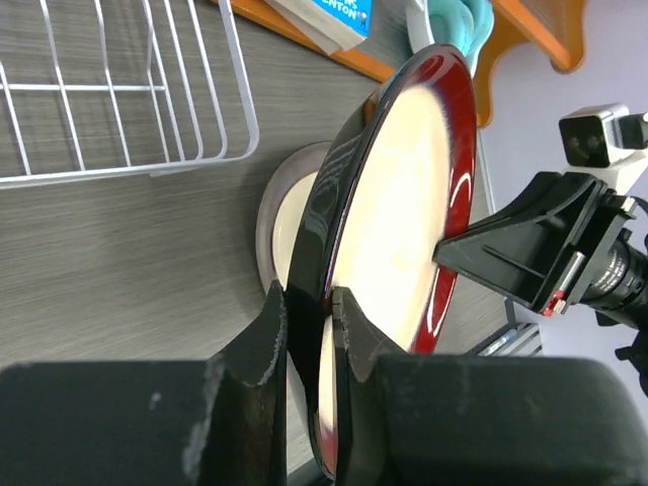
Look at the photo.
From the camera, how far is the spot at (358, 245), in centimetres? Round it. About 19 centimetres.
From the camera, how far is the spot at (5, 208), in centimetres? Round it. About 26 centimetres.
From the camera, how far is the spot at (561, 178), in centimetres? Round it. About 28 centimetres.
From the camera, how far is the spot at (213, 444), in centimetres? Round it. About 3 centimetres.
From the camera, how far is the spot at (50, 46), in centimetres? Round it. About 28 centimetres.
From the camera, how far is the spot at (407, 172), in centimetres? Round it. About 22 centimetres.
